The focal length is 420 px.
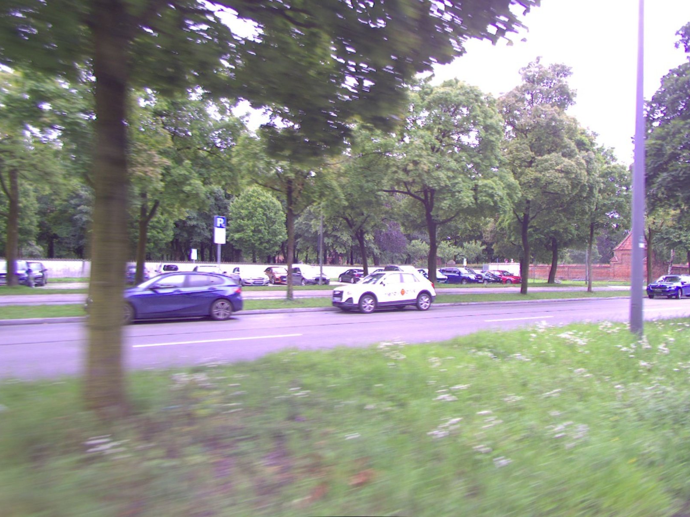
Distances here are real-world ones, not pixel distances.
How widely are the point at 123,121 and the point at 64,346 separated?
683cm

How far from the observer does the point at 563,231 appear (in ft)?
107

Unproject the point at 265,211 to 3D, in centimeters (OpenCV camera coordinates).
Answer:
(-873, -492, 4705)

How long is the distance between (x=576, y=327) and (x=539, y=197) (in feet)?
56.0

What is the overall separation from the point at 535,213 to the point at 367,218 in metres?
10.3

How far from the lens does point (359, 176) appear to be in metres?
19.6

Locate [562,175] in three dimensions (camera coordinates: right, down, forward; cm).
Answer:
(1071, -394, 2060)

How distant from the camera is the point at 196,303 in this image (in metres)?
12.6

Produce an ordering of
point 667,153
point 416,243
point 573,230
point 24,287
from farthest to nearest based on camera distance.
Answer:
1. point 416,243
2. point 573,230
3. point 24,287
4. point 667,153

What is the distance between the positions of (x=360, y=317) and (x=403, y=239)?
61.3 meters

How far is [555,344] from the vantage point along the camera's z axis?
21.3 ft

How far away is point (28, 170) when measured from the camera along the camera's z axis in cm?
1998

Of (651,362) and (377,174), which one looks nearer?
(651,362)

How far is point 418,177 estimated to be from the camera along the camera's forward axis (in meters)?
18.1

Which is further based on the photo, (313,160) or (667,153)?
(667,153)

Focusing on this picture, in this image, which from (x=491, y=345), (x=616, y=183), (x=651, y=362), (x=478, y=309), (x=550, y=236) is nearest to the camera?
(x=651, y=362)

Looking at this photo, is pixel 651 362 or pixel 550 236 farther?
pixel 550 236

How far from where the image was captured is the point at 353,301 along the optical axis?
1512cm

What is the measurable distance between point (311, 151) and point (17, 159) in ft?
57.3

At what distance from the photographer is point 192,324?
11.8m

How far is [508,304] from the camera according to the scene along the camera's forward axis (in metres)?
18.5

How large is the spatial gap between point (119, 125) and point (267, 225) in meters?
47.6

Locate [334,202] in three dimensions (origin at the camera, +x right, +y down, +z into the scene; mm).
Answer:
(-527, -2778, 22053)
